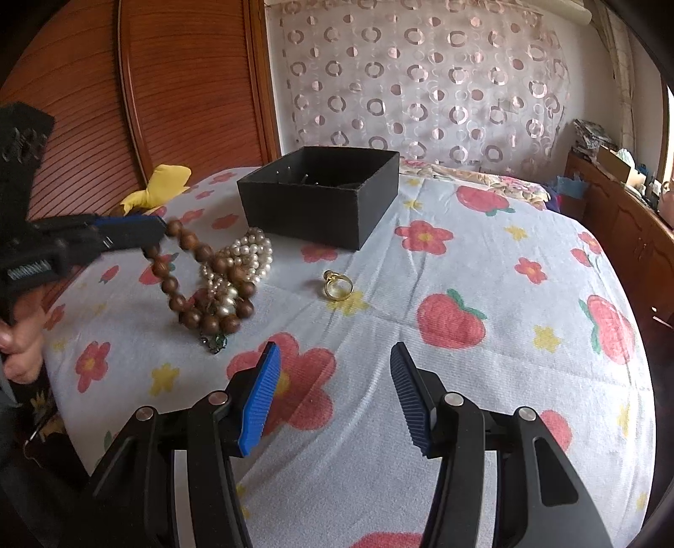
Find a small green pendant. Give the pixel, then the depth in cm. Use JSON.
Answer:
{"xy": [216, 342], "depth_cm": 15.3}

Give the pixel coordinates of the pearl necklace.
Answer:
[249,257]

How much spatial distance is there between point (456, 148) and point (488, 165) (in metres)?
0.288

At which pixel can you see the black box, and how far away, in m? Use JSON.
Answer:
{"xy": [320, 198], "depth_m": 0.200}

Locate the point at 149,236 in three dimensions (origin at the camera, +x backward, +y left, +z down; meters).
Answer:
(-0.128, 0.115, -0.029)

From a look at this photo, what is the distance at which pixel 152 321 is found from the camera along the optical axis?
177 millimetres

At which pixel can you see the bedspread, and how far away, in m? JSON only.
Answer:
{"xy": [485, 380], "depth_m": 0.125}

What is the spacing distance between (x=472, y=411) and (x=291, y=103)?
243.6 centimetres

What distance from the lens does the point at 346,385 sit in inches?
5.29

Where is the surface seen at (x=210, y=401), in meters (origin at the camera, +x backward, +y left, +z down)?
(-0.072, 0.041, 0.038)

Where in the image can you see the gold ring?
(337, 287)

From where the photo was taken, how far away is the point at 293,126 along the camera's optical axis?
6.557 feet

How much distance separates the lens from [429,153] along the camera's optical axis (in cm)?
177.5

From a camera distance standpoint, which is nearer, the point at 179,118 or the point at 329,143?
the point at 179,118

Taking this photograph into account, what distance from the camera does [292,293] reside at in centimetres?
19.0

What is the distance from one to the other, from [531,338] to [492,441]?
11.6 cm

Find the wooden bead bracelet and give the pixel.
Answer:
(185,270)

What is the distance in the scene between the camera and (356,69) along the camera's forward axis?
148.9 centimetres

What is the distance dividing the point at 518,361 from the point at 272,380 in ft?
0.477

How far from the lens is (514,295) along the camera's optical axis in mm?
169

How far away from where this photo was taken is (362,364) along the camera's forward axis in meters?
0.143

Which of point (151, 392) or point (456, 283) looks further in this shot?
point (456, 283)

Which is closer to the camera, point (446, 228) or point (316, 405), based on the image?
point (316, 405)
